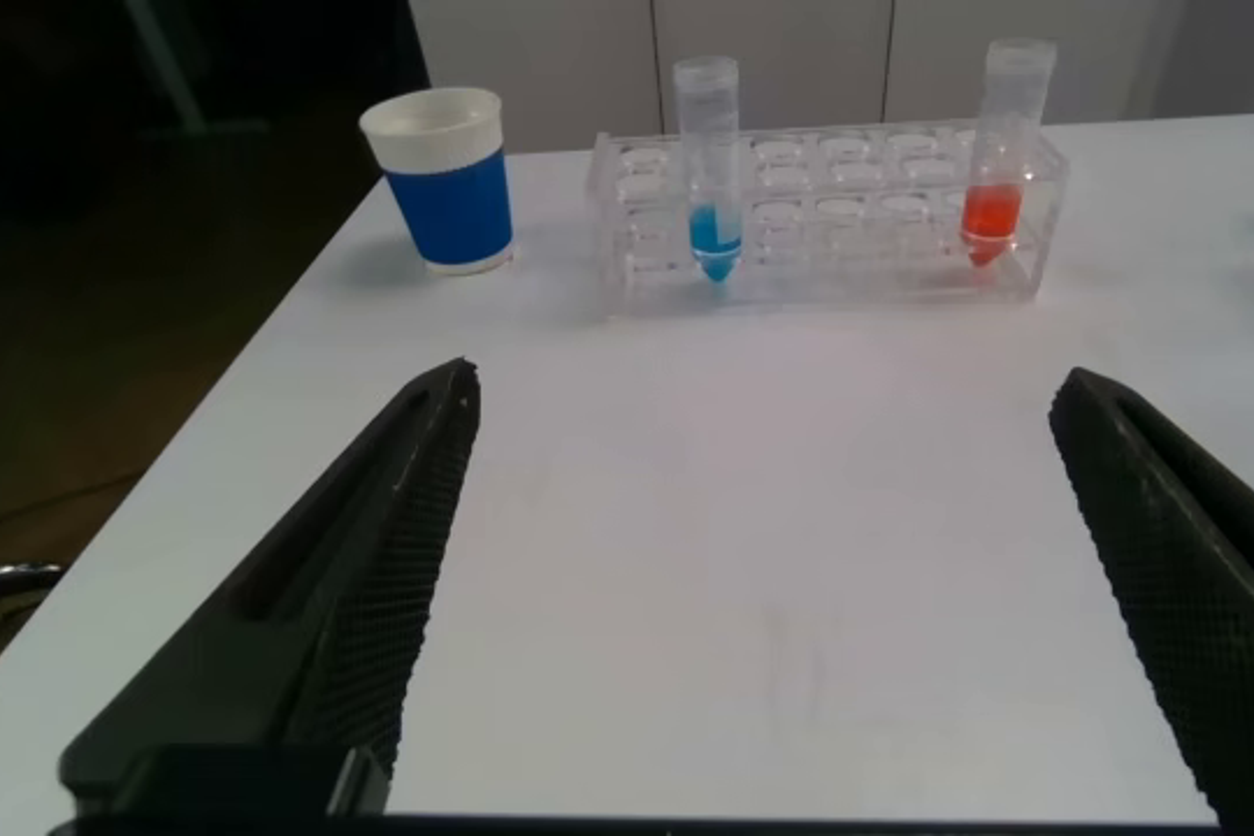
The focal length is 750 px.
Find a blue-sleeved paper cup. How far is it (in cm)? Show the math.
Position in the image: (463, 205)
Opposite edges: (428, 92), (444, 272)
Size in the image = √((444 − 428)² + (272 − 92)²) = 181 px
Actual size ≈ 10.6 cm
Distance from the camera = focal length × actual size / size in the image = 750 × 10.6 / 181 = 43.9 cm
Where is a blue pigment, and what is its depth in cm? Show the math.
Position in the image: (716, 254)
Opposite edges: (715, 207), (715, 279)
Size in the image = 279 − 207 = 72 px
Actual size ≈ 3.9 cm
Distance from the camera = focal length × actual size / size in the image = 750 × 3.9 / 72 = 40.6 cm
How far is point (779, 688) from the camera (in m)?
0.246
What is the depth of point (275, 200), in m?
2.396
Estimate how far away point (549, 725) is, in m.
0.241
